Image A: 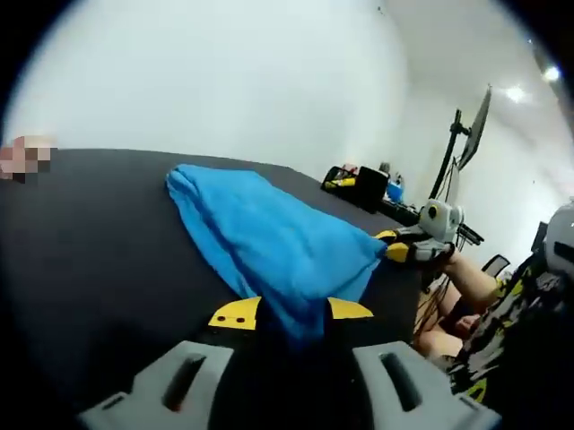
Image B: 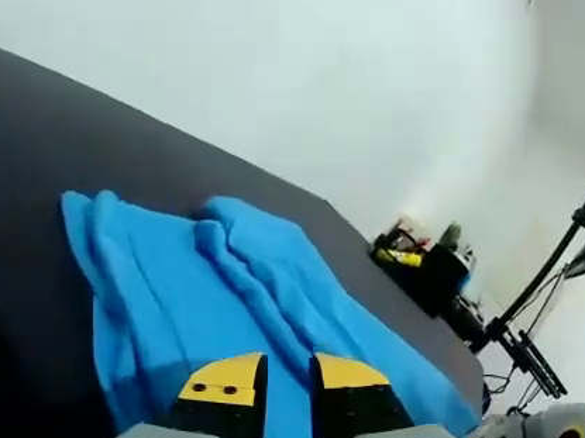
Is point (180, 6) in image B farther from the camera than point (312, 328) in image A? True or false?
True
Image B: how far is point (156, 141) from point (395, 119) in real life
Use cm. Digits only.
75.6
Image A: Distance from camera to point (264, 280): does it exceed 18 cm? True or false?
False
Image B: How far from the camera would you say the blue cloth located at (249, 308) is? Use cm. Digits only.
20.0
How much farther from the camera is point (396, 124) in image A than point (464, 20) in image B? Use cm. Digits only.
113.5
